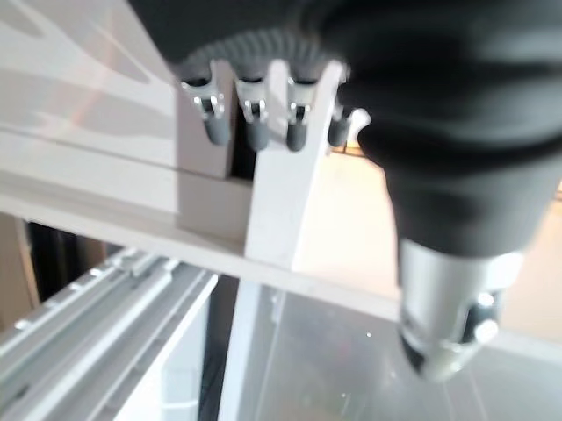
Distance from camera: which is greater, pixel (424, 321) or pixel (274, 67)? Answer in a sentence. It would be pixel (274, 67).
Judge whether pixel (415, 201) lies more than 1.1 inches away from the camera. True or false? True.
What distance separates pixel (270, 54) from the camera? Tell me briefly. 2.8 inches or so.
What's the as-the-crow-flies distance from pixel (270, 54) to pixel (274, 67)? Answer in a sentence. They're about 4.1 inches apart.
Between pixel (226, 38) and pixel (278, 35), what's the distance? Tell me briefly. Roughly 0.5 inches in a straight line.
i need the depth for pixel (368, 82)
Tell me briefly. Looks like 2.2 inches.
What's the depth to pixel (278, 35)? Tell me briefly. 2.4 inches or so.
